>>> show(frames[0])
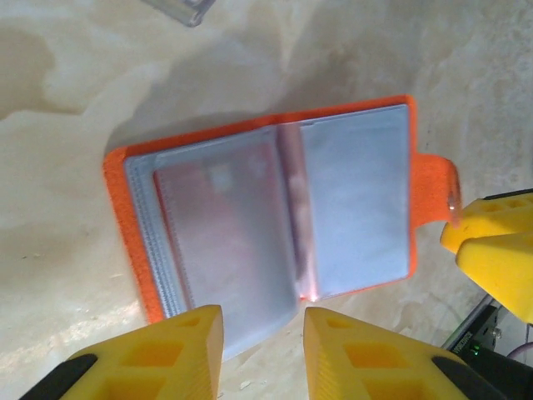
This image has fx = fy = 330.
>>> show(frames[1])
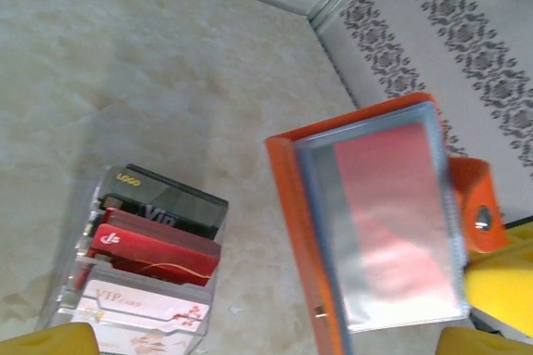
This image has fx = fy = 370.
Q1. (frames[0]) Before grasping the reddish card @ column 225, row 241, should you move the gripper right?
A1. no

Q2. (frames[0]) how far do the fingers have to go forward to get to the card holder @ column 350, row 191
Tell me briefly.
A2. Close to 3.0in.

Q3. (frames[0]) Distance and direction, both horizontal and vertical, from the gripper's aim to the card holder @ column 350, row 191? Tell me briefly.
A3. Slide 1.7in to the right and 0.3in up.

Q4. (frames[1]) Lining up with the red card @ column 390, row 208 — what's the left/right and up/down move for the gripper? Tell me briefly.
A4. Jog 2.0in to the right and 0.3in up.

